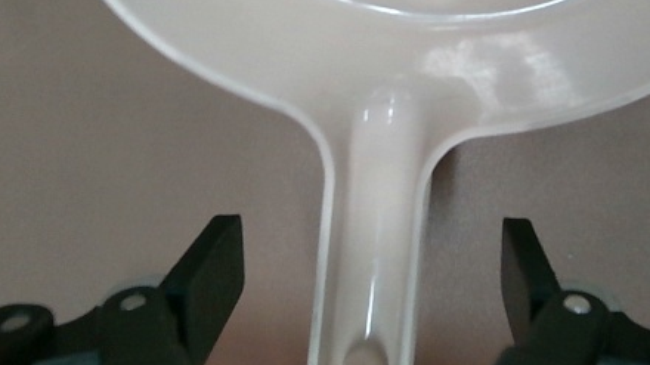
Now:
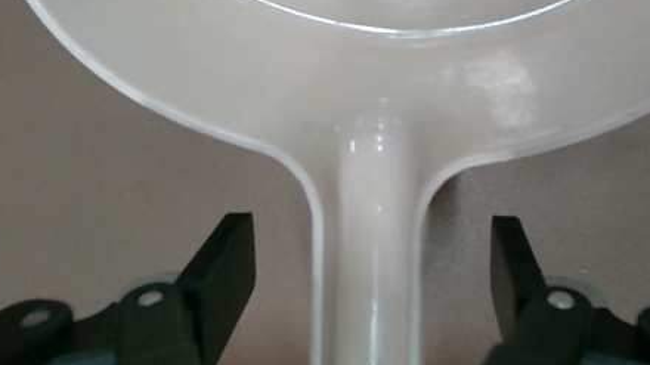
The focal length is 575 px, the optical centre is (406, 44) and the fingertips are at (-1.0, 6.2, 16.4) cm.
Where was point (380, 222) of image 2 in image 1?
[385, 188]
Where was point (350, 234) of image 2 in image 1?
[356, 198]
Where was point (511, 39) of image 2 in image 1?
[518, 27]
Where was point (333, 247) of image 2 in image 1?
[340, 209]
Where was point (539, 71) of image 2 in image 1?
[542, 60]
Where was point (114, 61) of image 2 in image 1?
[148, 22]
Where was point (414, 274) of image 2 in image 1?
[414, 239]
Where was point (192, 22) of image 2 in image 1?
out of view
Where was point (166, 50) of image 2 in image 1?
[195, 17]
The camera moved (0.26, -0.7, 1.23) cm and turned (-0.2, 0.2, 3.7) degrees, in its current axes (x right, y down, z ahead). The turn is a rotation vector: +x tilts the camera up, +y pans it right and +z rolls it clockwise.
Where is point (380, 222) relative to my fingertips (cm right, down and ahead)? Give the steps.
Same point in image 1: (385, 188)
Lens distortion: small
With the camera's turn undone = (385, 188) rotated by (0.2, -0.2, -3.7) degrees = (392, 187)
Disparity in y = 187 - 222 = -35 px
Pixels from centre = 187 - 44 = 143 px
Depth = (focal length * move down - pixels from centre * move ahead) / disparity = (575 * (-0.7) - 143 * 1.23) / (-35) = (-402.5 - 175.89) / (-35) = -578.39 / (-35) = 16.5 cm
Right of the camera = (x - centre x) * depth / focal length = (380 - 406) * 16.5 / 575 = -0.7 cm
Down from the camera = (y - centre y) * depth / focal length = (222 - 44) * 16.5 / 575 = 5.1 cm
From the fingertips = (right, down, depth) - fingertips = (-0.7, 5.1, 16.5) - (-1.0, 6.2, 16.4) = (0.3, -1.1, 0.1) cm
Between the fingers? maybe
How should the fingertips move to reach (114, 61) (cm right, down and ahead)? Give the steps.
Same point in image 1: (148, 22)
Lens distortion: small
With the camera's turn undone = (148, 22) rotated by (0.2, -0.2, -3.7) degrees = (145, 37)
Disparity in x = 145 - 114 = 31 px
Pixels from centre = 145 - 406 = -261 px
Depth = (focal length * move right - pixels from centre * move ahead) / disparity = (575 * 0.26 - (-261) * 1.23) / 31 = (149.5 - (-321.03)) / 31 = 470.53 / 31 = 15.2 cm
Right of the camera = (x - centre x) * depth / focal length = (114 - 406) * 15.2 / 575 = -7.7 cm
Down from the camera = (y - centre y) * depth / focal length = (61 - 44) * 15.2 / 575 = 0.4 cm
From the fingertips = (right, down, depth) - fingertips = (-7.7, 0.4, 15.2) - (-1.0, 6.2, 16.4) = (-6.7, -5.8, -1.2) cm
Between the fingers? no
